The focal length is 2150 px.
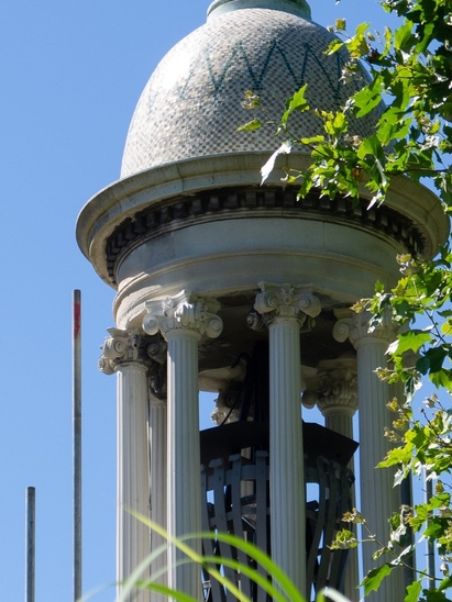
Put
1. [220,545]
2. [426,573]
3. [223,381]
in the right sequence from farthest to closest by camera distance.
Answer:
[223,381]
[220,545]
[426,573]

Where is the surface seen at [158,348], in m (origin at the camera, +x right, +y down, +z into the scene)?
(-0.77, 0.55, 24.74)

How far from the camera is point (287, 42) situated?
24344 millimetres

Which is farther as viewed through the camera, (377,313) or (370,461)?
(370,461)

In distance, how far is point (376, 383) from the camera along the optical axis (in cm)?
2344

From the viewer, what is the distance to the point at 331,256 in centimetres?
2378

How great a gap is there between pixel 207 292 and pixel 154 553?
21.4m

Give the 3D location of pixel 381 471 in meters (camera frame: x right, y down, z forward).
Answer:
(1.66, 1.83, 23.05)

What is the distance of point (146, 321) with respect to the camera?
23.9m

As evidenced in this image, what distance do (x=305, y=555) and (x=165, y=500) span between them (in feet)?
6.36

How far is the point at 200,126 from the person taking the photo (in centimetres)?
2365

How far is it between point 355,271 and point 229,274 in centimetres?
146

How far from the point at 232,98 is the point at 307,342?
11.9ft

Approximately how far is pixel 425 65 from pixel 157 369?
1381cm

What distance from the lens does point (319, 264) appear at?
23736 mm

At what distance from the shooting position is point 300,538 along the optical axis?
22.7 metres

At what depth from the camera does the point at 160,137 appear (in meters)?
23.9

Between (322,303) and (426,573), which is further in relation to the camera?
(322,303)

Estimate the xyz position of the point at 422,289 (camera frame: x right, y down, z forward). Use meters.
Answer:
(1.03, -0.06, 11.22)

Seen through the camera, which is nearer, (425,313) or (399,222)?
(425,313)

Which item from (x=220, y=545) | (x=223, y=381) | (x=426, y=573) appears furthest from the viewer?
(x=223, y=381)

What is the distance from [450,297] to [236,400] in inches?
604

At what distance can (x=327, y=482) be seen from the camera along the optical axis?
2426 centimetres
